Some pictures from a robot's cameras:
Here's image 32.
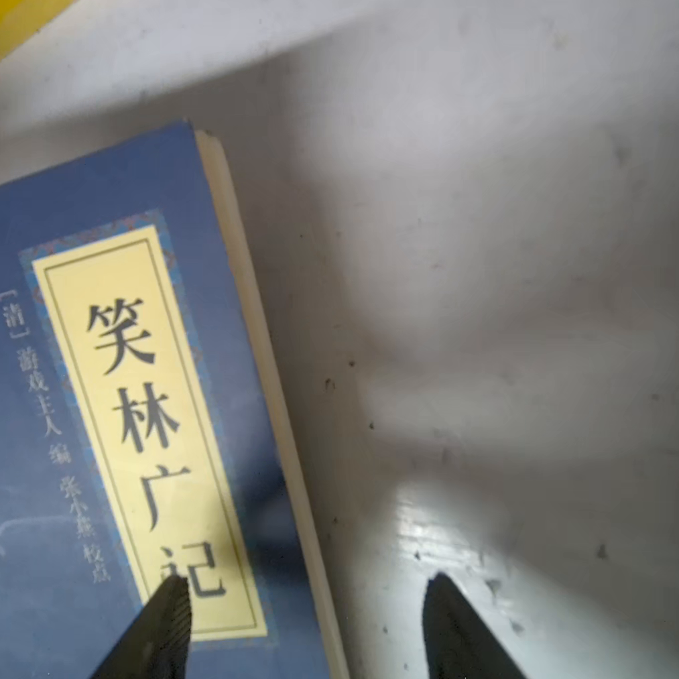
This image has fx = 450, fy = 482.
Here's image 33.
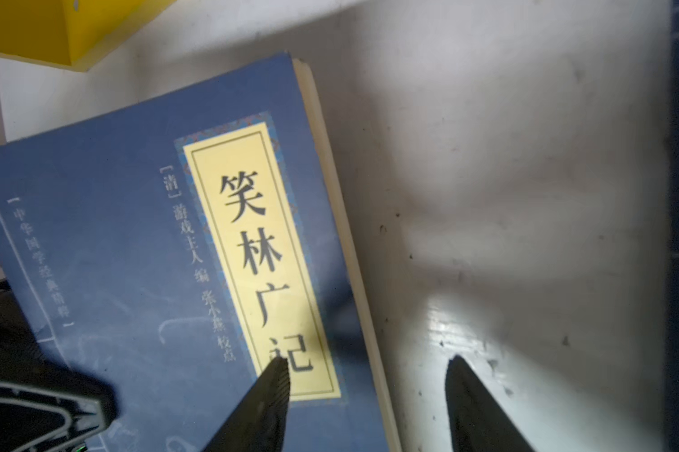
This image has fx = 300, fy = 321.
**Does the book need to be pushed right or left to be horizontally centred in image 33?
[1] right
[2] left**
[1] right

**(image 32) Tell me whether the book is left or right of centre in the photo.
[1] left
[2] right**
[1] left

